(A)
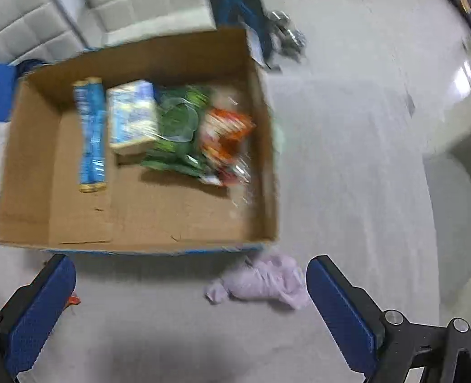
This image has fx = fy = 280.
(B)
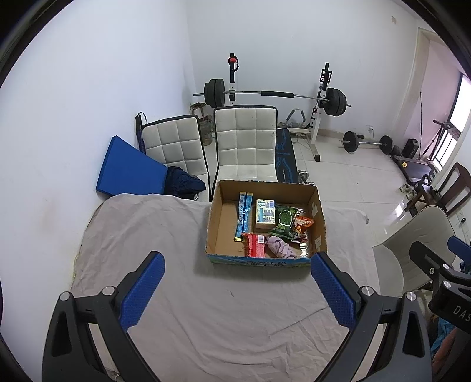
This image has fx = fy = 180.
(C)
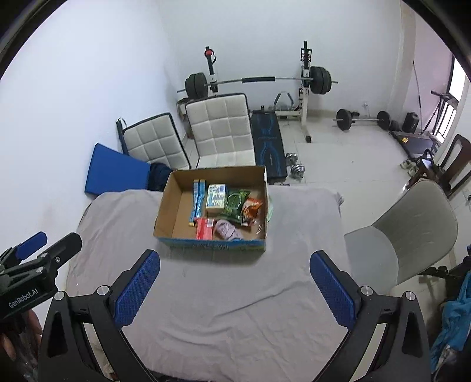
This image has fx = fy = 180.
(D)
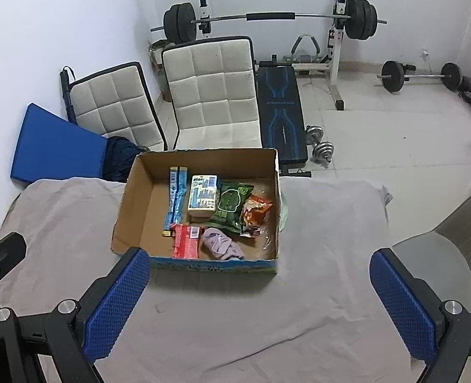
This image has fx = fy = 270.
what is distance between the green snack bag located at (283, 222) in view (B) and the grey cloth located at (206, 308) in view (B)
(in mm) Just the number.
353
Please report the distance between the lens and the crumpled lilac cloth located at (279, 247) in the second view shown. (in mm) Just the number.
513
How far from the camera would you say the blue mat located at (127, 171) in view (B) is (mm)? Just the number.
787
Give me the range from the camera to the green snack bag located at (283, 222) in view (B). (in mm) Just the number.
557
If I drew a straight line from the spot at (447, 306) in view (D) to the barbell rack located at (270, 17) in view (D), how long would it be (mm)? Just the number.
1879
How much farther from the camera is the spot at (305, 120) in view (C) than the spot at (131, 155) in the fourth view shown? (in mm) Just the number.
946
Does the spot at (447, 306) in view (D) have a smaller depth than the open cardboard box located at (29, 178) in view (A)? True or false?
True.
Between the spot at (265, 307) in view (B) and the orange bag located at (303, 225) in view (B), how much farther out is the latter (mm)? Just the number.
99
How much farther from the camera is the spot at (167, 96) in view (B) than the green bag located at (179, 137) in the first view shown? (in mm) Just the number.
910
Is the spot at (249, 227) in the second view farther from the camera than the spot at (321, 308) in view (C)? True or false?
True.
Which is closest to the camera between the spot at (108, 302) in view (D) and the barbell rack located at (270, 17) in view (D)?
spot at (108, 302) in view (D)
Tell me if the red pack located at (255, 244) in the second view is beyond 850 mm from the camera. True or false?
False.
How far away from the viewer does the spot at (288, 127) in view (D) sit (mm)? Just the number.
1580
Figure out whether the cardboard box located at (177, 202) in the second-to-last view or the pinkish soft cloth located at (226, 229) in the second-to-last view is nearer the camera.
pinkish soft cloth
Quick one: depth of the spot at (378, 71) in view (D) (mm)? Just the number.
2056
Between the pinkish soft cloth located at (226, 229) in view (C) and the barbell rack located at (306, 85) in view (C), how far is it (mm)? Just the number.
1791
